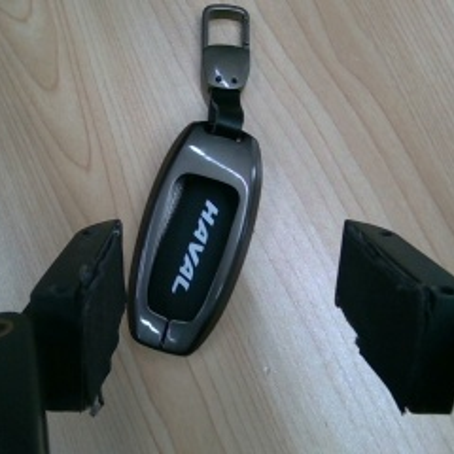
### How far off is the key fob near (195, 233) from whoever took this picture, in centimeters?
15.9 cm.

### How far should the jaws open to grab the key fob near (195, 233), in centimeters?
4.0 cm.

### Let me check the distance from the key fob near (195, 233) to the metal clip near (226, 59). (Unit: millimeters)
75 mm.

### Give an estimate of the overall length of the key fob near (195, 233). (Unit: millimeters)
82 mm.

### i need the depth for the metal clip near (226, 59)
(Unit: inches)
6.8 in.

